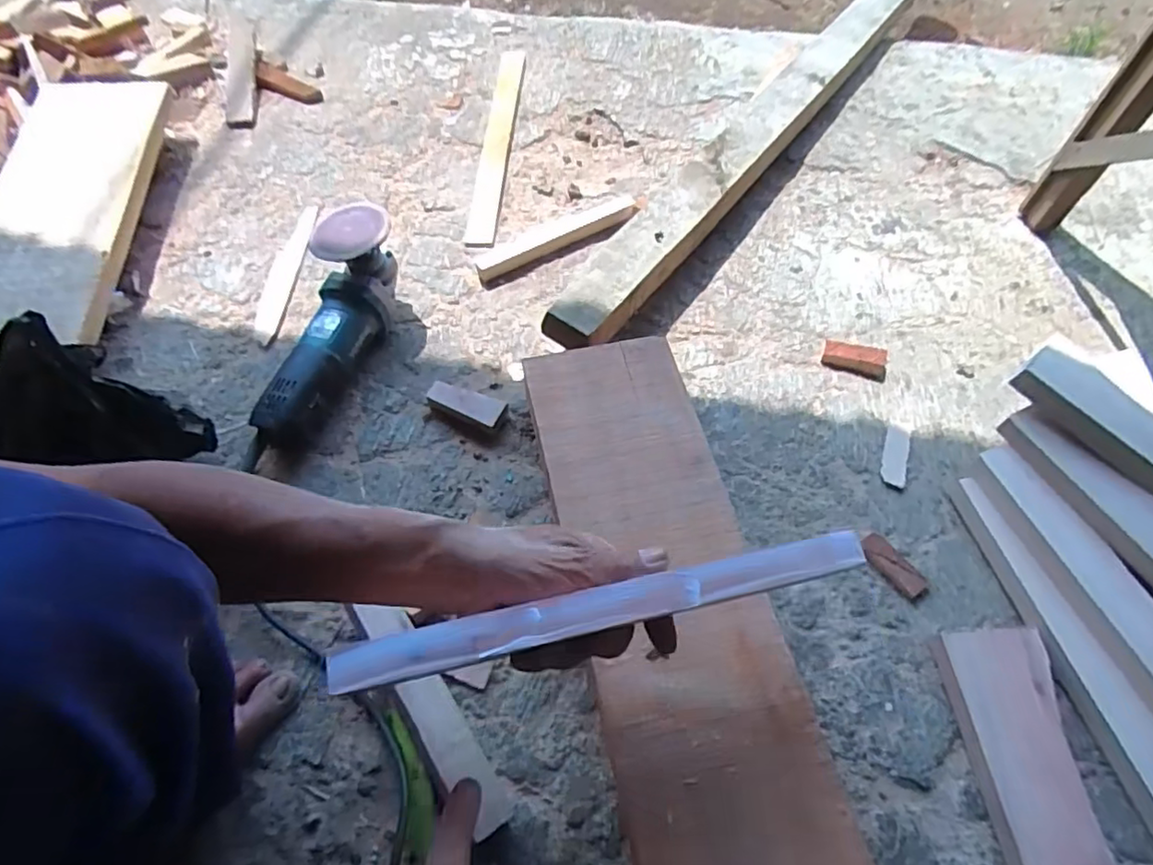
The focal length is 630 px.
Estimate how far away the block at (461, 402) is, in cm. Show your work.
Endpoints: (426, 392), (501, 418)
Physical size ~ 8.5 cm
Size in pixels = sqrt((501 - 426)**2 + (418 - 392)**2) = 79 px
Distance from the camera = focal length * physical size / size in pixels = 630 * 8.5 / 79 = 67.8 cm
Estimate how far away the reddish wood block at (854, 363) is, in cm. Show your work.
Endpoints: (822, 351), (886, 367)
Physical size ~ 7.4 cm
Size in pixels = sqrt((886 - 822)**2 + (367 - 351)**2) = 66 px
Distance from the camera = focal length * physical size / size in pixels = 630 * 7.4 / 66 = 70.6 cm
